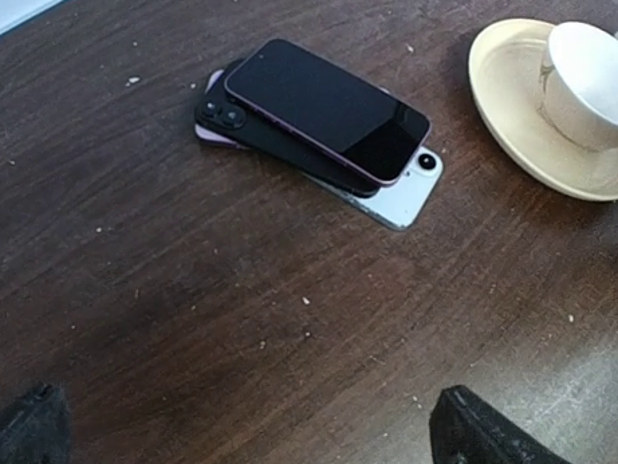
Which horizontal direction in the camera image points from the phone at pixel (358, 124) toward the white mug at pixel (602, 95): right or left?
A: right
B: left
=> A
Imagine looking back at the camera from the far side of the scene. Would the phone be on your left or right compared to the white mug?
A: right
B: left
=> A
